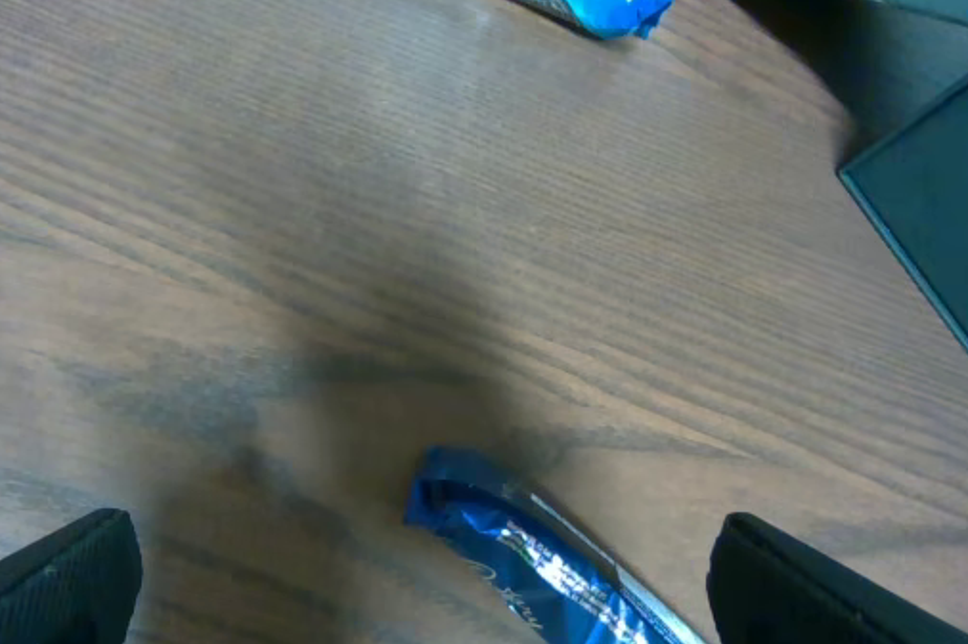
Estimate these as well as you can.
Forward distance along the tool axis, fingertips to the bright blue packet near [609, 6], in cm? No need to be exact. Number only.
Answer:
24
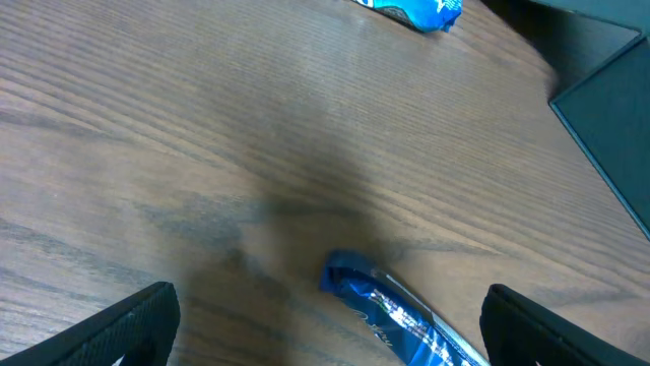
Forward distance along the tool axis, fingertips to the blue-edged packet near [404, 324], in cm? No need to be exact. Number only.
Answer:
6
